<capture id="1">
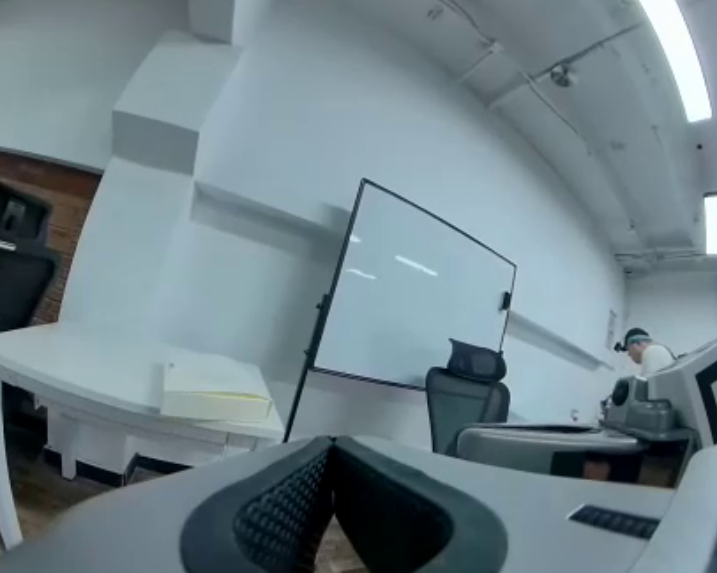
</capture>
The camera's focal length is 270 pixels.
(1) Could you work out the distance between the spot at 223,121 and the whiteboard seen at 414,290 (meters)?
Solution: 1.2
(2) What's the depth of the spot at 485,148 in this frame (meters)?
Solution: 1.8
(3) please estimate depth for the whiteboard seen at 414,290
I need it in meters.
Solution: 1.3
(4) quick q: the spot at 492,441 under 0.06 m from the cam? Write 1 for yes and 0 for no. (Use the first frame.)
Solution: 0
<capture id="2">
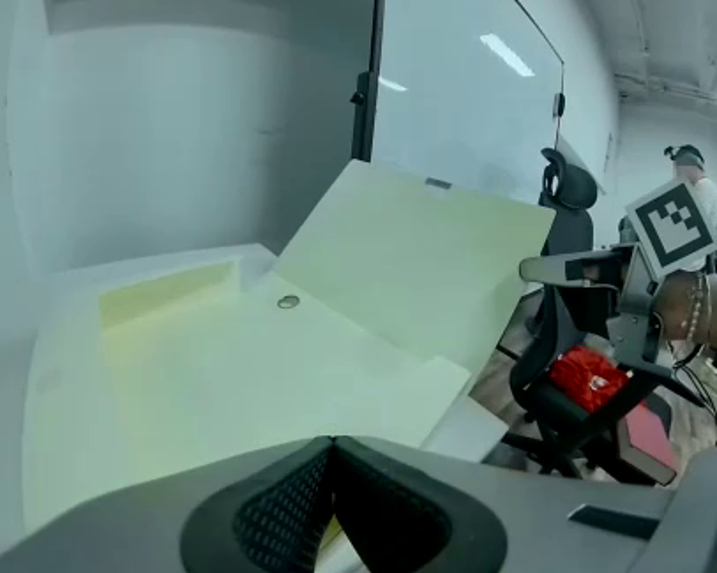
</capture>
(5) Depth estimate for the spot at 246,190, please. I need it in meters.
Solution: 0.7
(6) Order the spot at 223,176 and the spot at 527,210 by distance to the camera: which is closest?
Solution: spot at 527,210
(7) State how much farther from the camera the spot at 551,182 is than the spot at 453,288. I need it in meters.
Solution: 0.5
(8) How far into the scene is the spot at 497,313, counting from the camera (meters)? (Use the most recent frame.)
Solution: 0.3
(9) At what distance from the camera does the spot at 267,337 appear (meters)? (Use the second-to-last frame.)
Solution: 1.3
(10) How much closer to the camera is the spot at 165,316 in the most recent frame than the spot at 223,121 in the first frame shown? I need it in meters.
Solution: 0.8
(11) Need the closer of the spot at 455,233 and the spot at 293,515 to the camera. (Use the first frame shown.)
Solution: spot at 293,515
